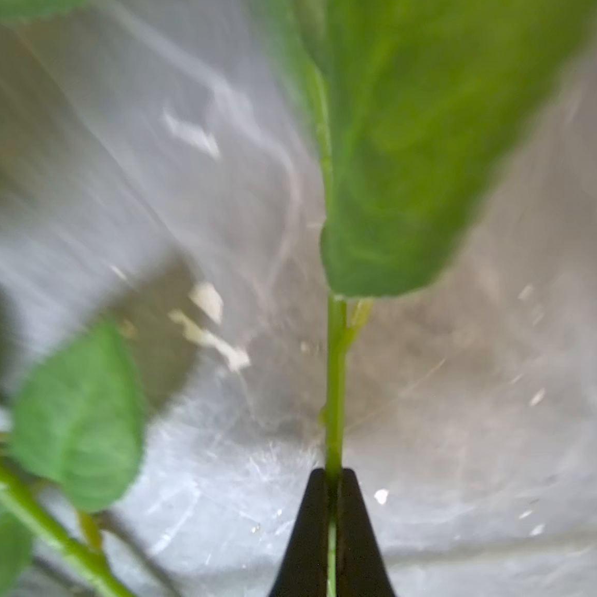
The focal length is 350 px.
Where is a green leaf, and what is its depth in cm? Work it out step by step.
Position in the image: (77, 435)
Edges: (35, 369), (142, 449)
Span in pixels = sqrt((142 - 35)^2 + (449 - 369)^2) = 134 px
Real span ≈ 2.9 cm
Distance = focal length * real span / span in pixels = 350 * 2.9 / 134 = 7.6 cm
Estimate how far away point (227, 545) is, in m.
0.113
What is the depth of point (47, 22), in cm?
7.6
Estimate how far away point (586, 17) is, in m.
0.092
